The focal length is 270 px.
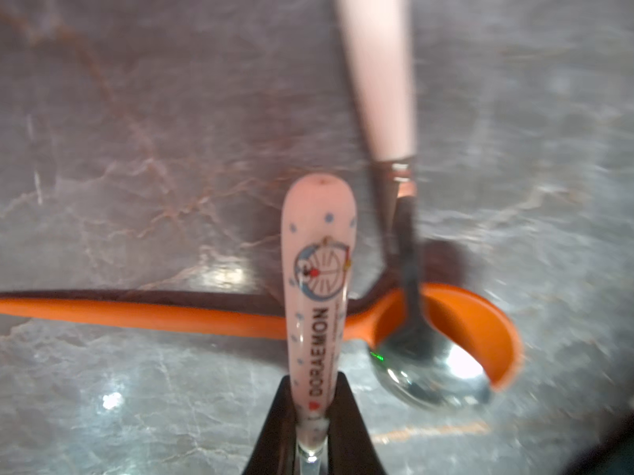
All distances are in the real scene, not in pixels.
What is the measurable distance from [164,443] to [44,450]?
0.054 m

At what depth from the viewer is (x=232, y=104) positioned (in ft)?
0.236

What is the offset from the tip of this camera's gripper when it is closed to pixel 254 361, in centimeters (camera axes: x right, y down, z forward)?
(-2.3, -0.5, 0.7)

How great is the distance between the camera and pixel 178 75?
69 millimetres

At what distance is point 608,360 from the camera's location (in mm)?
106

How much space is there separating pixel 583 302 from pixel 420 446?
0.085m

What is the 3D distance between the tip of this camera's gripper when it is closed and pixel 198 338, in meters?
0.045

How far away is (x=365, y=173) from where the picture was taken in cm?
7.9

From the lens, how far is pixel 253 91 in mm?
71

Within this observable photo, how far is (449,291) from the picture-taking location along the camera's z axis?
8.6 cm

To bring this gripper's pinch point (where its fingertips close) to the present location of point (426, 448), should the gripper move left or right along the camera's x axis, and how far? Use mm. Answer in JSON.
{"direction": "right", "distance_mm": 51}

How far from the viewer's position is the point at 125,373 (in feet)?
0.338

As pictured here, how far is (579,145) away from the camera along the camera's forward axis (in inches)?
3.07

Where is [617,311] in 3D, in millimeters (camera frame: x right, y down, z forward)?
(108, 25, 98)

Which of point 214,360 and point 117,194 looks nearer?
point 117,194

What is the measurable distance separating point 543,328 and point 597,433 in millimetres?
67

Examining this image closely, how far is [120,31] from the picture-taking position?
0.216 feet

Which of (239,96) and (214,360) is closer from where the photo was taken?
(239,96)

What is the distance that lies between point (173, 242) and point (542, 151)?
0.375ft

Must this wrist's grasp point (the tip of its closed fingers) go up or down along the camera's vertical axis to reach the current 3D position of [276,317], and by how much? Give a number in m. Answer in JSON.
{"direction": "up", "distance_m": 0.024}

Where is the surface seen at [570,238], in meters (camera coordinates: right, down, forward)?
(0.082, 0.000, 0.088)

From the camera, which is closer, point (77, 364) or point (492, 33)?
point (492, 33)

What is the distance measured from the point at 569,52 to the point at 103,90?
123mm

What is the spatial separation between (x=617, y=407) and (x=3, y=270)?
239 mm

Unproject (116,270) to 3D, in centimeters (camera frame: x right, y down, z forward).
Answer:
(-6.7, 1.0, 8.8)
